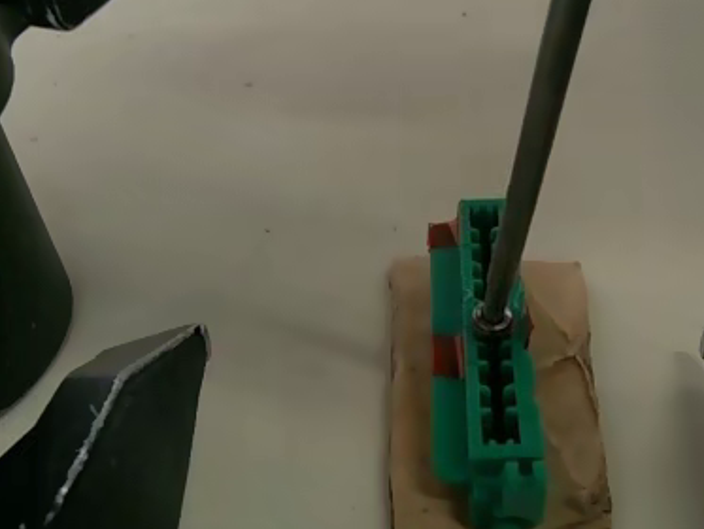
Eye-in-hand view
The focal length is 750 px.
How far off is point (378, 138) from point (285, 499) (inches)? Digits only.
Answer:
2.9
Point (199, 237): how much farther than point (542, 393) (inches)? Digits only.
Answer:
1.0
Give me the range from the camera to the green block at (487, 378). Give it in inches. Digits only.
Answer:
3.6
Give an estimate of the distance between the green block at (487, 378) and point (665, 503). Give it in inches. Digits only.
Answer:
1.1
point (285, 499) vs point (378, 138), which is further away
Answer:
point (378, 138)
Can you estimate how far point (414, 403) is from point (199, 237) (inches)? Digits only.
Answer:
1.9
